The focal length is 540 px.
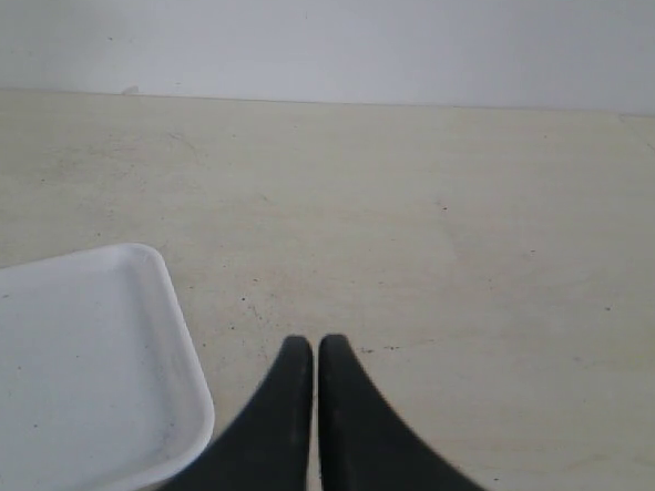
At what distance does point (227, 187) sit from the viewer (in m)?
0.507

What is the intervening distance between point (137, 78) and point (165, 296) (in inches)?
14.91

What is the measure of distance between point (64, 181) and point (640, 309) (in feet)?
1.607

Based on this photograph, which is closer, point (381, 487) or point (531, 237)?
point (381, 487)

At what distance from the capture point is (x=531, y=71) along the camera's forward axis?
651mm

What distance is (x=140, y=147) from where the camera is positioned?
1.844ft

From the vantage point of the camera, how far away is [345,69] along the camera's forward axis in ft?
2.115

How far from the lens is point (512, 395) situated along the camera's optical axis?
335 millimetres

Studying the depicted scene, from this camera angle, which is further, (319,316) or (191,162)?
(191,162)

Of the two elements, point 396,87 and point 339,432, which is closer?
point 339,432

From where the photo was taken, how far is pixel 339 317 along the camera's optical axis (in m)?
0.380

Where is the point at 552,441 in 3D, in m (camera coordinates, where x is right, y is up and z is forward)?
(0.125, -0.109, 0.312)

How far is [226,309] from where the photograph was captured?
0.381 meters

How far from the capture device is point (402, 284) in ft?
1.350

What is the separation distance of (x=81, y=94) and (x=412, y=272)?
484 millimetres

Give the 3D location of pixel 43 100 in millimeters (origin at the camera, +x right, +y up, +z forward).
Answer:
(-336, 172, 643)

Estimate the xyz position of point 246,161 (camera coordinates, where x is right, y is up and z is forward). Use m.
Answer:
(-0.082, 0.086, 0.551)

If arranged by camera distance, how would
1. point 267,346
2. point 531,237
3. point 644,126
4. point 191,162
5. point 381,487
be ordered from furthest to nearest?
point 644,126
point 191,162
point 531,237
point 267,346
point 381,487

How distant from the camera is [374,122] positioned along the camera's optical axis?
0.637 meters

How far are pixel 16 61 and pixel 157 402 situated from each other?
516 mm

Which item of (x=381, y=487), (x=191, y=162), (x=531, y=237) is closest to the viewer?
(x=381, y=487)

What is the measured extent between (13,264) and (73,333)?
95 millimetres

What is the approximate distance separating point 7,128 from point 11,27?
124 millimetres
